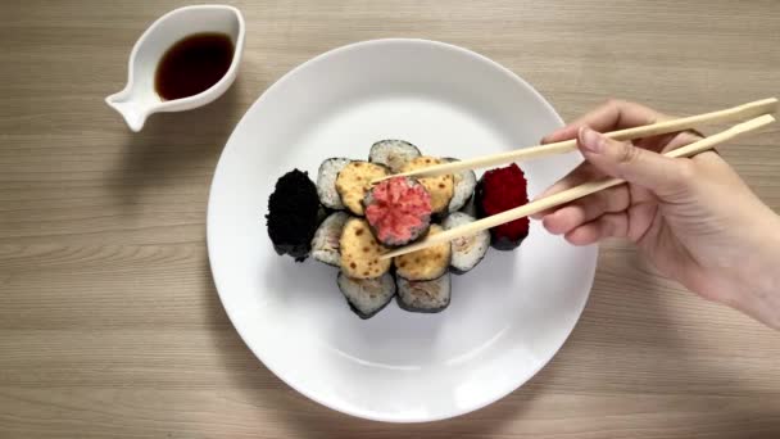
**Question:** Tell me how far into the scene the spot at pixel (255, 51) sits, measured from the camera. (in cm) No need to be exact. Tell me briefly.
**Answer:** Somewhere near 52cm.

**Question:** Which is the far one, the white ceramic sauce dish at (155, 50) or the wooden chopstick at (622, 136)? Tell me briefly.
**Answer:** The more distant is the white ceramic sauce dish.

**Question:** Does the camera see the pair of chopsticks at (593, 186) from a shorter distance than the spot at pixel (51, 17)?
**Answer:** yes

